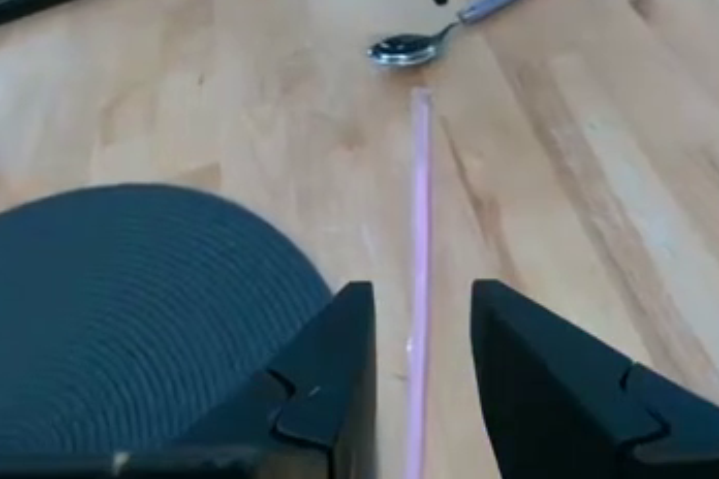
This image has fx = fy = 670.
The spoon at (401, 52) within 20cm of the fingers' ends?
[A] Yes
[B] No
B
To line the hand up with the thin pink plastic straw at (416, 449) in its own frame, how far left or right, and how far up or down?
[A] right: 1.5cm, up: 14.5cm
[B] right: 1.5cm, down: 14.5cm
B
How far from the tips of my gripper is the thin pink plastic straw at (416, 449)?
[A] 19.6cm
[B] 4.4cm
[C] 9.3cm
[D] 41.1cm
A
